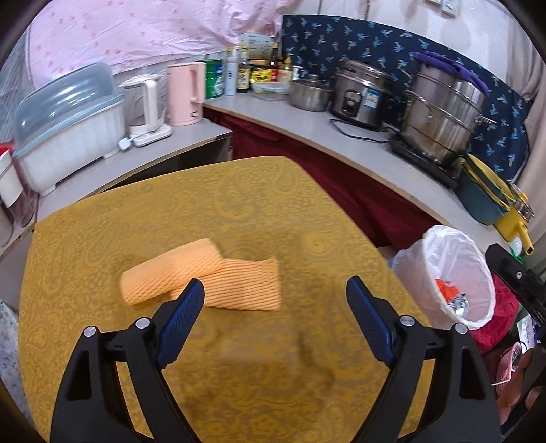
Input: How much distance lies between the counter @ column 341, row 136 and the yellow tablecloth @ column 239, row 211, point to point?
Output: 44.1 cm
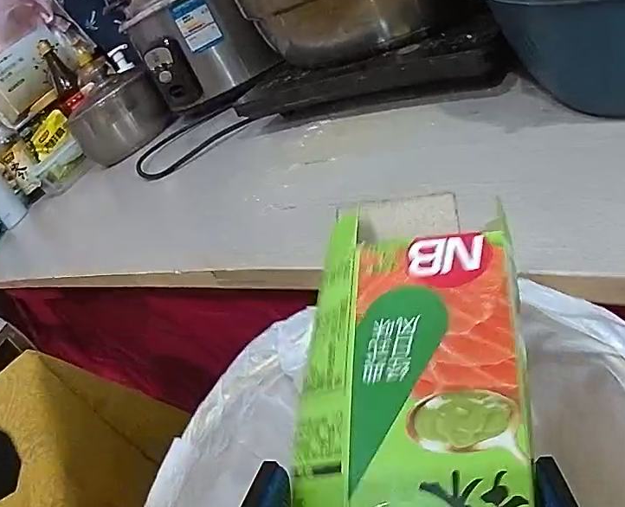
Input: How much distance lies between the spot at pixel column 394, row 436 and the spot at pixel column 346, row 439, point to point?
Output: 1.1 cm
